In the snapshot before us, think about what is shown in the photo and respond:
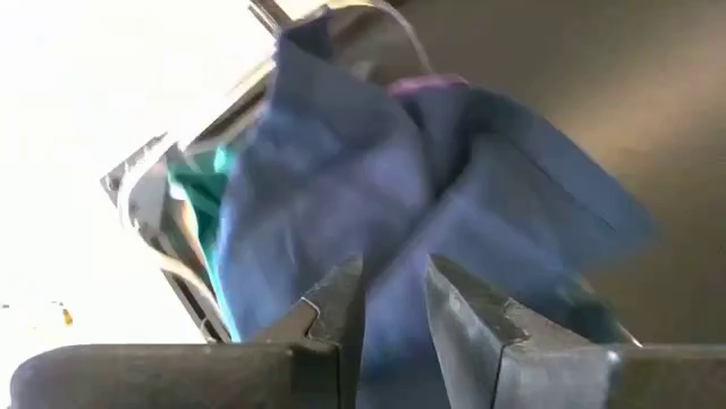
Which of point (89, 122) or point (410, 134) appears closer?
point (410, 134)

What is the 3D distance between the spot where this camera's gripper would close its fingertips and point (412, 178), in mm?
81

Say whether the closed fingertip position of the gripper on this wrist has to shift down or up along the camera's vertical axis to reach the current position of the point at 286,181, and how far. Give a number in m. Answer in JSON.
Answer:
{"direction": "up", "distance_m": 0.033}

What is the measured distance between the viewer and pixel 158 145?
0.266 m

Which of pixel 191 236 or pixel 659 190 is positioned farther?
pixel 191 236

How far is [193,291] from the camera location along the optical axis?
0.280 metres

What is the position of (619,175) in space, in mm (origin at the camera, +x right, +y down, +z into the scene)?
(169, -22, 243)

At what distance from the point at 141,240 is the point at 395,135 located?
21.7 centimetres

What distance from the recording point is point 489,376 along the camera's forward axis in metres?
0.065

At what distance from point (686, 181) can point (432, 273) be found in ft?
0.788

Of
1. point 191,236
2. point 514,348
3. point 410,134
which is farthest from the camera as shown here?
point 191,236

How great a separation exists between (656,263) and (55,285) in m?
0.468

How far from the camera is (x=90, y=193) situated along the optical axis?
0.296 metres

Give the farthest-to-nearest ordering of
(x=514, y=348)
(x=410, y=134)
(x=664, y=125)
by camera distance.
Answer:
(x=664, y=125) → (x=410, y=134) → (x=514, y=348)

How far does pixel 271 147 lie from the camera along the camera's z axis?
188 mm

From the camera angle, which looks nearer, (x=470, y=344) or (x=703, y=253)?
(x=470, y=344)

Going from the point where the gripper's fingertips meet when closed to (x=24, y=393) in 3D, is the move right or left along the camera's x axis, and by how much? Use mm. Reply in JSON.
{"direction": "left", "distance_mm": 43}

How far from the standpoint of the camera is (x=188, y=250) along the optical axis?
0.917 ft

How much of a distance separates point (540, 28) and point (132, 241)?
335 millimetres

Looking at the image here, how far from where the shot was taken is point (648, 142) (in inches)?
9.38

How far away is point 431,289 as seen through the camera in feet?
0.320

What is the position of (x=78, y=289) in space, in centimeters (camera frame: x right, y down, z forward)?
(-24.3, 6.8, 30.8)

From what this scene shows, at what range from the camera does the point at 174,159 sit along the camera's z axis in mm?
256

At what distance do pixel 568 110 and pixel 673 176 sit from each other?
0.079 meters

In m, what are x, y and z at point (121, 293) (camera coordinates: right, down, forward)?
(-0.200, 0.070, 0.299)

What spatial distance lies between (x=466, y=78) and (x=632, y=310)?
0.640 feet

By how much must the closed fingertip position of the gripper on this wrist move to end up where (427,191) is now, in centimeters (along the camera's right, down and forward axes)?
(2.0, -2.8, 7.2)
